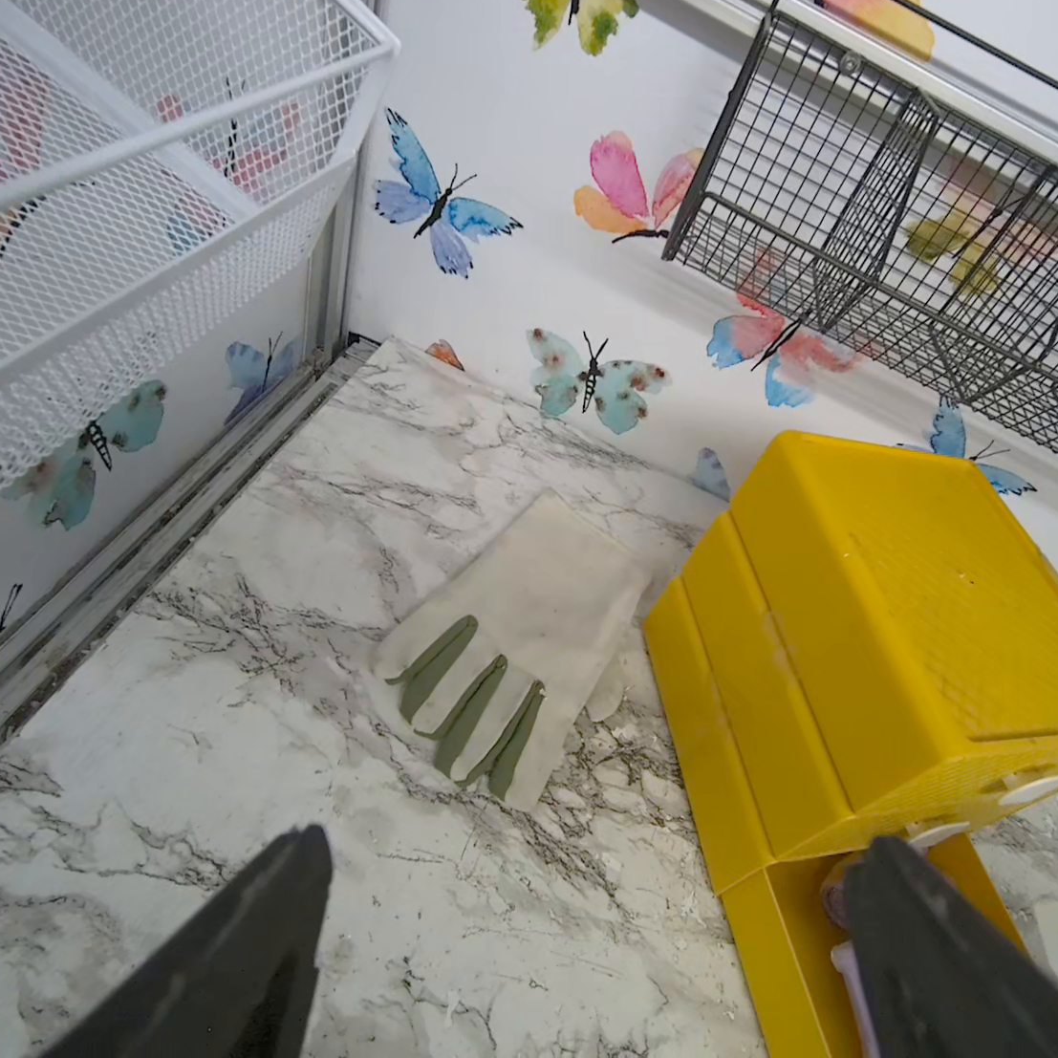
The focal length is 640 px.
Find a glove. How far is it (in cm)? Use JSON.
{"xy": [493, 658], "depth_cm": 48.0}
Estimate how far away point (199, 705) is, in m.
0.40
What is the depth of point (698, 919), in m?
0.42
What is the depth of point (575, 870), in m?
0.42
